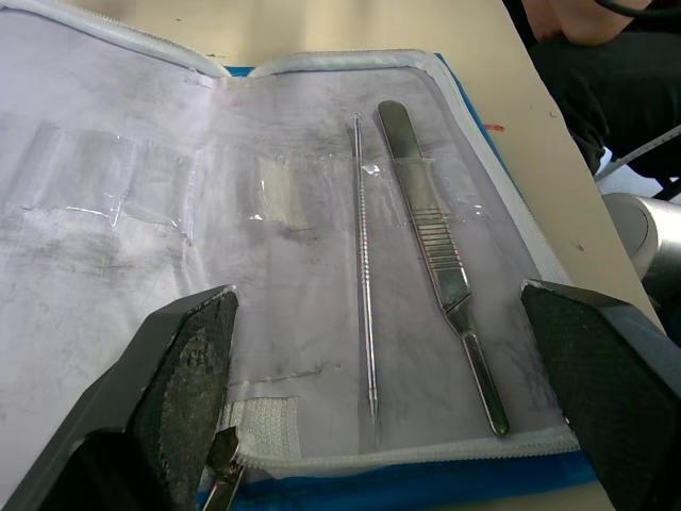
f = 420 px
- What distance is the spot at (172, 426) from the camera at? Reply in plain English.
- The z-distance from the camera to the spot at (172, 426) is 0.063 m.
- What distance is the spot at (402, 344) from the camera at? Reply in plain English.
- The z-distance from the camera to the spot at (402, 344) is 0.097 m.
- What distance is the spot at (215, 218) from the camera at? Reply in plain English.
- The z-distance from the camera to the spot at (215, 218) is 0.115 m.
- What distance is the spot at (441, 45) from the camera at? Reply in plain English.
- The z-distance from the camera to the spot at (441, 45) is 0.200 m.
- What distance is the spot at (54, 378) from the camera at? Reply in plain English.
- The z-distance from the camera to the spot at (54, 378) is 0.084 m.
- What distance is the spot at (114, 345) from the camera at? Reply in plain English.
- The z-distance from the camera to the spot at (114, 345) is 0.090 m.
